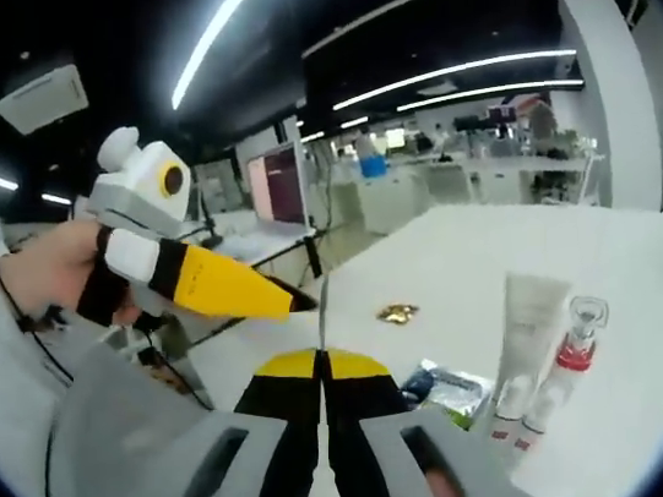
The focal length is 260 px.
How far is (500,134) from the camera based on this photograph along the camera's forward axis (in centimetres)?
342.0

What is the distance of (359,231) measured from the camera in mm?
3476

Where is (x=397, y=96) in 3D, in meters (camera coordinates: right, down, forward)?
(1.330, -2.986, 4.368)

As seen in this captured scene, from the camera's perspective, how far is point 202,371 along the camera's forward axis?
1.363ft

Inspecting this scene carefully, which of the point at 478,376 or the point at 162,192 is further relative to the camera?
the point at 478,376

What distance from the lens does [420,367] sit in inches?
13.11

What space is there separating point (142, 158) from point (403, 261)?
0.66 metres

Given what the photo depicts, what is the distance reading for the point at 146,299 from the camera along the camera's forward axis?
117 millimetres

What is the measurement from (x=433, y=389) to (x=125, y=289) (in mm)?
350

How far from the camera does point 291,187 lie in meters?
0.68

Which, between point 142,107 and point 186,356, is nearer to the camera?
point 186,356

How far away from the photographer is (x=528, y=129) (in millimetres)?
2932

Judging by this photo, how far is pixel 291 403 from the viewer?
2.67 inches

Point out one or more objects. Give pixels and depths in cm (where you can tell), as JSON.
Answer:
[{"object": "red-collared pump bottle", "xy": [576, 334]}, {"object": "white tube", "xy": [534, 313], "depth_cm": 15.9}, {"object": "sachet", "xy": [321, 305]}]

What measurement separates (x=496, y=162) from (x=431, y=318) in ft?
9.25

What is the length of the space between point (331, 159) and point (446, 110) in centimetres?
254.1

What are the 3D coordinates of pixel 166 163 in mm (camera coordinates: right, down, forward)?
(-119, -60, 152)

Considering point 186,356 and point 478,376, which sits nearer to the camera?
point 478,376
